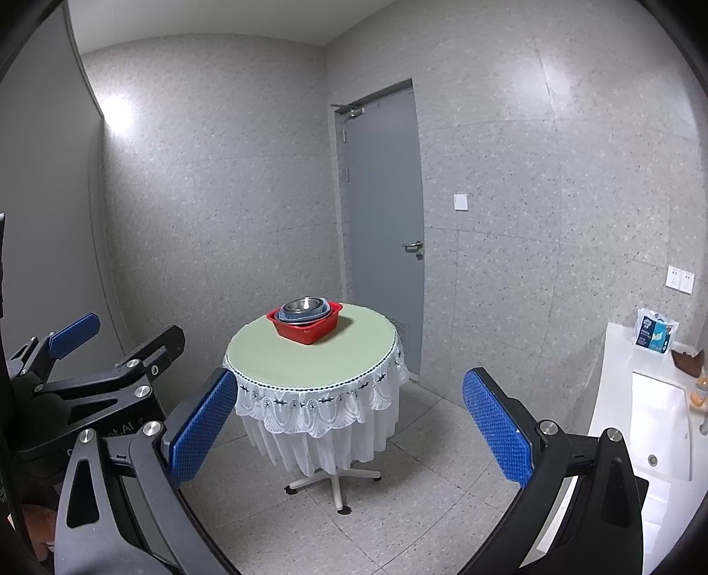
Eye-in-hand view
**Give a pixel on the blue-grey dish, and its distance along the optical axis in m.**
<325, 309>, 0.87 m

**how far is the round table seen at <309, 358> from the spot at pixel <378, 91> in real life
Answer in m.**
Roughly 1.69 m.

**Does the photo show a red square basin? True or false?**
True.

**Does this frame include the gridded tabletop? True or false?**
False.

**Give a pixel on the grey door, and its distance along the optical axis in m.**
<382, 212>, 1.84 m

